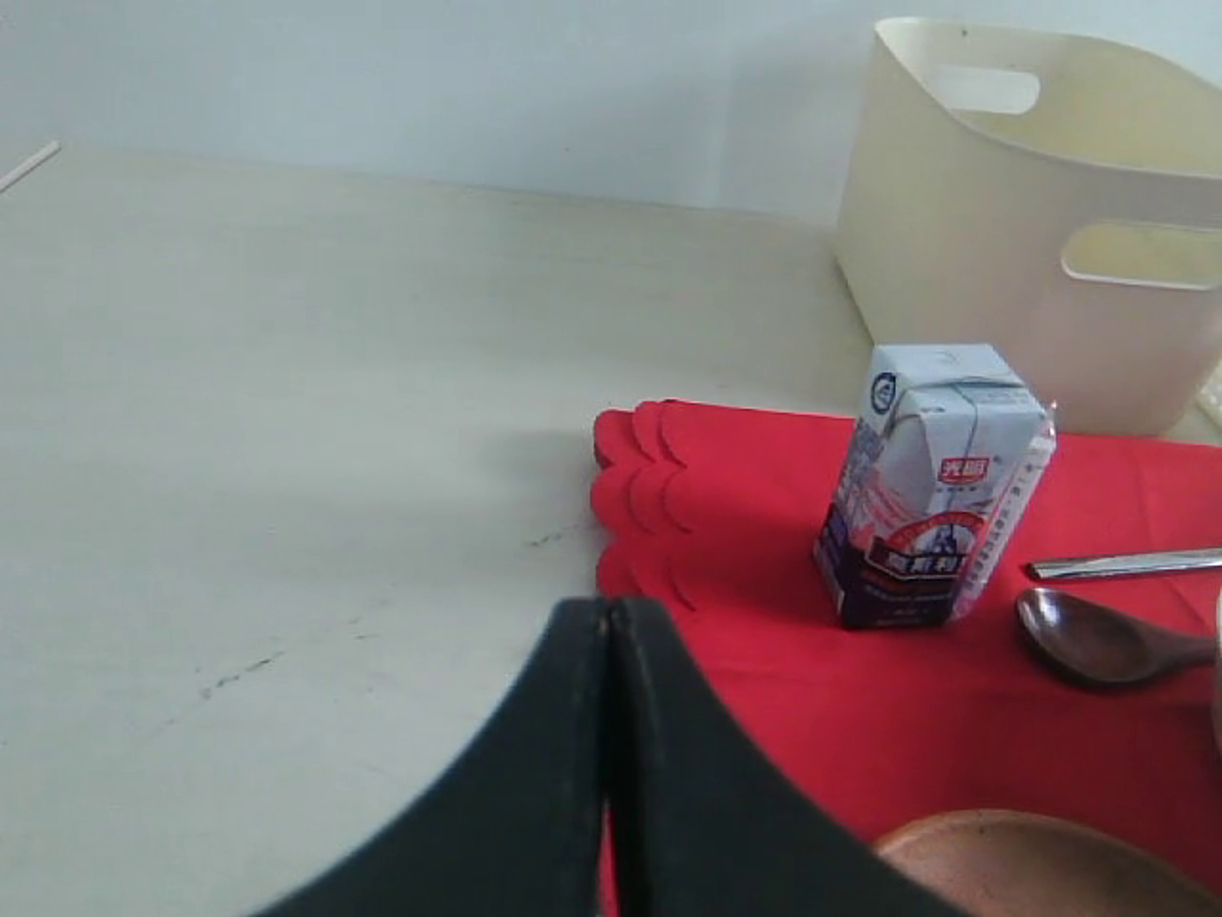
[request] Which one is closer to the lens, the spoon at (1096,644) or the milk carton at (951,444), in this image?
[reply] The milk carton
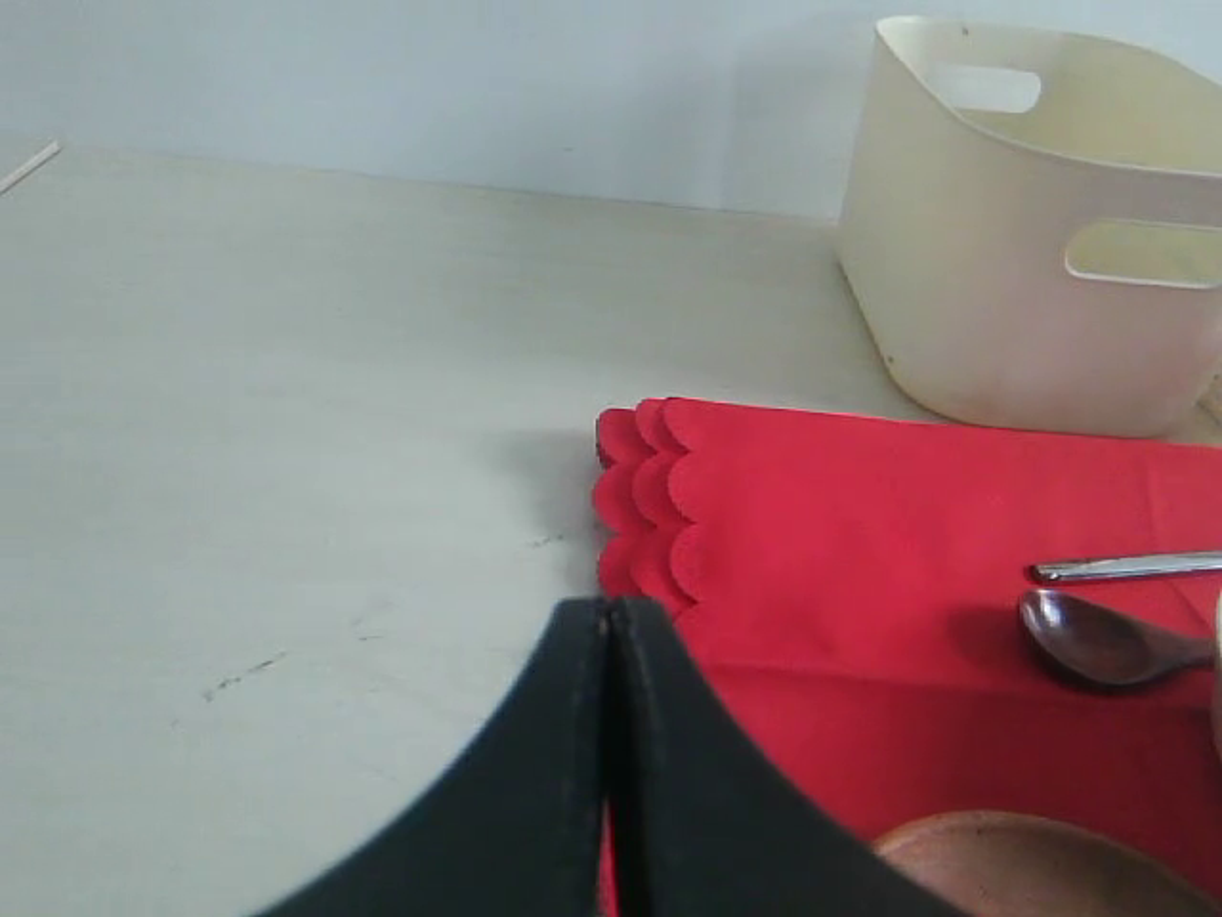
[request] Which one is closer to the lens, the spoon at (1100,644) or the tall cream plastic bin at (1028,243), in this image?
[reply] The spoon
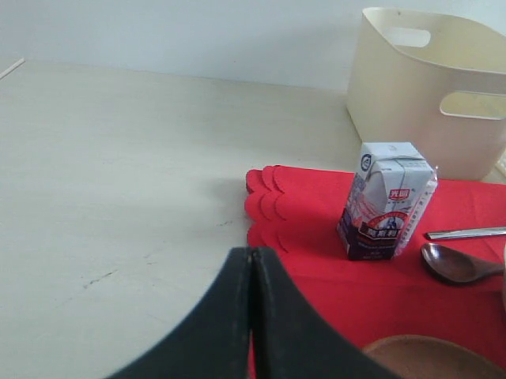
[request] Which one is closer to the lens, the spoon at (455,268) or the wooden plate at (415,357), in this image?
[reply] The wooden plate
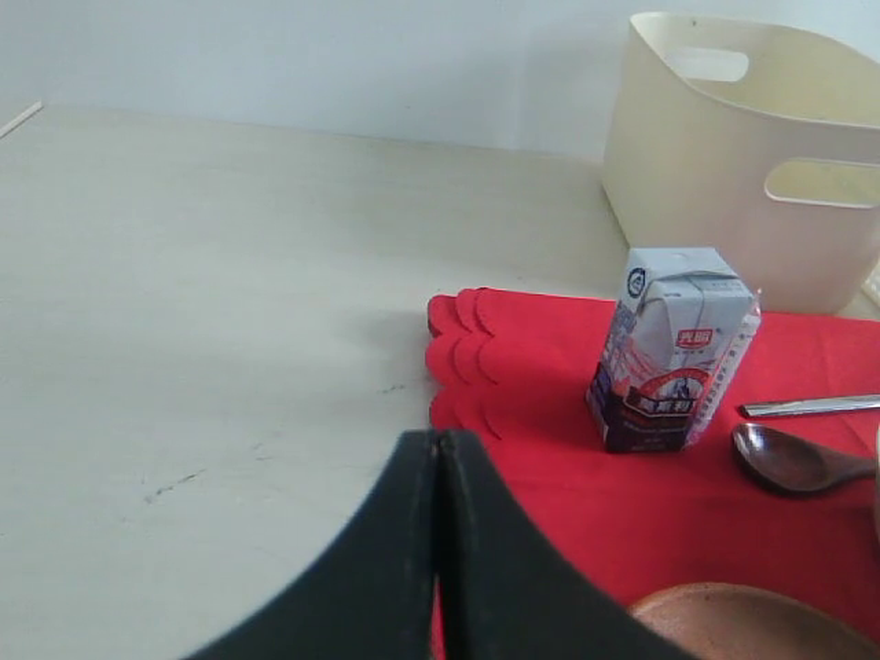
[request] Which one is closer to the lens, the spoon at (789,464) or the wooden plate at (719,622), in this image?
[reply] The wooden plate
